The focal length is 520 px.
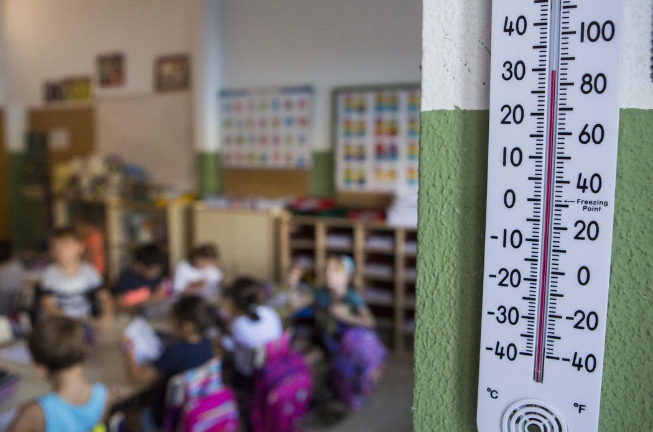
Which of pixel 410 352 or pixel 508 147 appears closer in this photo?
pixel 508 147

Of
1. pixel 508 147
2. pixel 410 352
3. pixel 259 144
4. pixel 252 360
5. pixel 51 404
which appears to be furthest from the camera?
pixel 259 144

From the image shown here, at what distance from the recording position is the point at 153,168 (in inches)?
234

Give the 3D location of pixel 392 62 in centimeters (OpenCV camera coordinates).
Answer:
(59, -137, 462)

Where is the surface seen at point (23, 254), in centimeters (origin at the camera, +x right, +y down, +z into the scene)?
(-358, 46, 630)

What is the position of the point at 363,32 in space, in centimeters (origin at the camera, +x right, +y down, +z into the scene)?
(34, -166, 469)

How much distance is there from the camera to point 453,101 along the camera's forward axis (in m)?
0.78

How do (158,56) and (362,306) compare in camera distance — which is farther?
(158,56)

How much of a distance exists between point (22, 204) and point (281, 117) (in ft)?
13.6

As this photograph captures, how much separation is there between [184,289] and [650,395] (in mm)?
3200

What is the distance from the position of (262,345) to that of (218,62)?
3671mm

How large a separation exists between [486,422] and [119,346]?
2.27 metres

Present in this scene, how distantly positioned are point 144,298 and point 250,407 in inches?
43.3

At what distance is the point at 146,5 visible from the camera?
582 cm

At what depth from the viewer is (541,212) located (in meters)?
0.73

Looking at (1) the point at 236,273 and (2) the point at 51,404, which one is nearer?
(2) the point at 51,404

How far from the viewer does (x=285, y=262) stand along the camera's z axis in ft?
15.6

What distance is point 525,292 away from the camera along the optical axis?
0.75 metres

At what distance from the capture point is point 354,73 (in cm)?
479

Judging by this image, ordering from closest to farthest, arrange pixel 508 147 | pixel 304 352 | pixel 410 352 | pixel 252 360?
pixel 508 147
pixel 252 360
pixel 304 352
pixel 410 352

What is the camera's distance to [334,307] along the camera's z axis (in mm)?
3324

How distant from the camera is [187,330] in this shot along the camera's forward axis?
91.3 inches

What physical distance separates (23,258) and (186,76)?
257 cm
